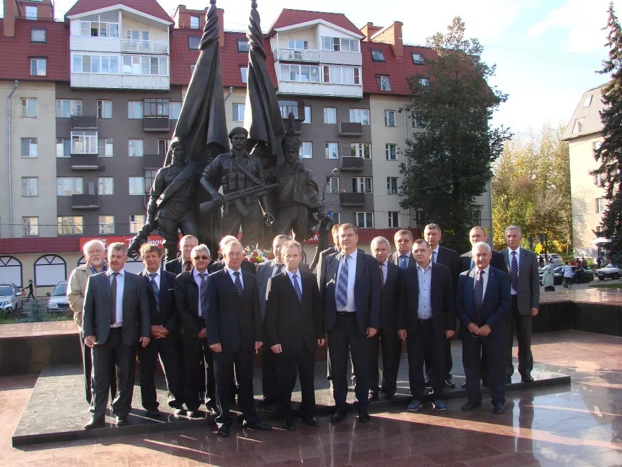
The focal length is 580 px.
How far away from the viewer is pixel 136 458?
4984 millimetres

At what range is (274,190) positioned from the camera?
10.0m

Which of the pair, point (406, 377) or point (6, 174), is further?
point (6, 174)

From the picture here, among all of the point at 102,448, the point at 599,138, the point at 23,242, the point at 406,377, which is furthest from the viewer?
the point at 599,138

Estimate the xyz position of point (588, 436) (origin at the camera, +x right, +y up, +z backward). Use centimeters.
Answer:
(256, -186, -530)

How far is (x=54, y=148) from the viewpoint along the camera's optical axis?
35500mm

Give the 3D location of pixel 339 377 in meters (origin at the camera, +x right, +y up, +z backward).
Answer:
(0.30, -1.51, -6.07)

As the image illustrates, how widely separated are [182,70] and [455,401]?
34.5 m

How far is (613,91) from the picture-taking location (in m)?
28.2

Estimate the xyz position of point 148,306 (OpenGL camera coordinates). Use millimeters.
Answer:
(-1686, -759, -5980)

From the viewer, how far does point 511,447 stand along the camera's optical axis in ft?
16.6

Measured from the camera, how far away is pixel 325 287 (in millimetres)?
6152

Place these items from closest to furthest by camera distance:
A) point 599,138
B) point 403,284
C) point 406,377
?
1. point 403,284
2. point 406,377
3. point 599,138

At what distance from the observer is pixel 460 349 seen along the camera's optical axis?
9.96 metres

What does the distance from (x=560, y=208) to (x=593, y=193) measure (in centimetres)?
352

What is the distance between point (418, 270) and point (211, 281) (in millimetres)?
2324

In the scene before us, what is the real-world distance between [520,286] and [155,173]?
105 ft

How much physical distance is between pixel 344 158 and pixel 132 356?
34.8 m

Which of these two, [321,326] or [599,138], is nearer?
[321,326]

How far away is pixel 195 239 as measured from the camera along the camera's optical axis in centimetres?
693

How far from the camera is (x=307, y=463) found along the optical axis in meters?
4.77

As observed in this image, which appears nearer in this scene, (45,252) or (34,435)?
(34,435)

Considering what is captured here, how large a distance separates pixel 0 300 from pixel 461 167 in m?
26.3
